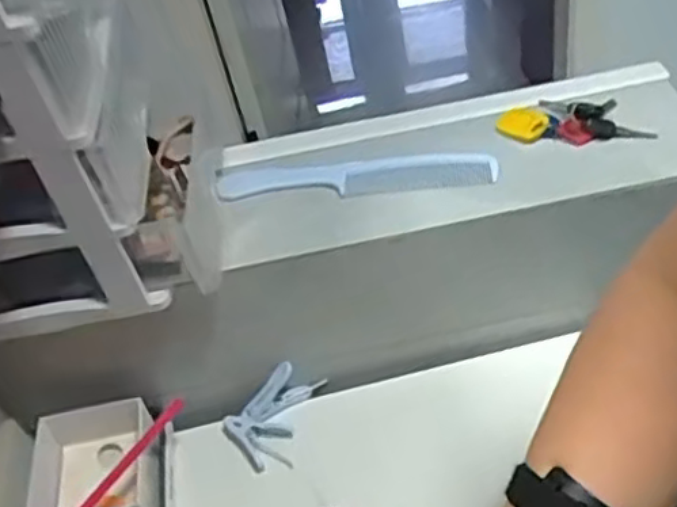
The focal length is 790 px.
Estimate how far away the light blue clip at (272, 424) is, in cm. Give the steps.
Edges: (246, 460), (324, 382)
Real size: about 9.1 cm
Size in the image = sqrt((324 - 246)^2 + (460 - 382)^2) = 110 px
Distance from the camera = focal length * real size / size in the image = 790 * 9.1 / 110 = 65.4 cm
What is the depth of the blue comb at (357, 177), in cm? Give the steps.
Edges: (216, 188), (499, 168)
Real size: about 22.9 cm
Size in the image = sqrt((499 - 216)^2 + (188 - 168)^2) = 284 px
Distance from the camera = focal length * real size / size in the image = 790 * 22.9 / 284 = 63.7 cm
